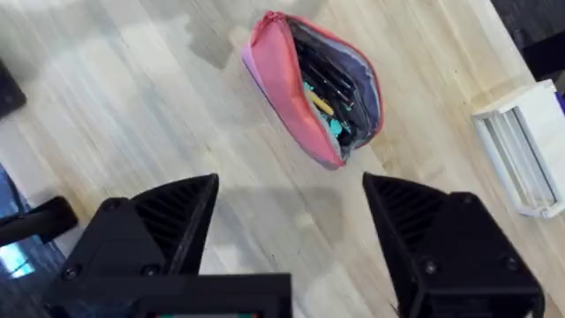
How much is the width of the bag at (x=312, y=73) (inches)? Leave out the unit.
Answer: 5.2
How long is the bag at (x=312, y=73) (inches)? Leave out the unit.
Answer: 8.5
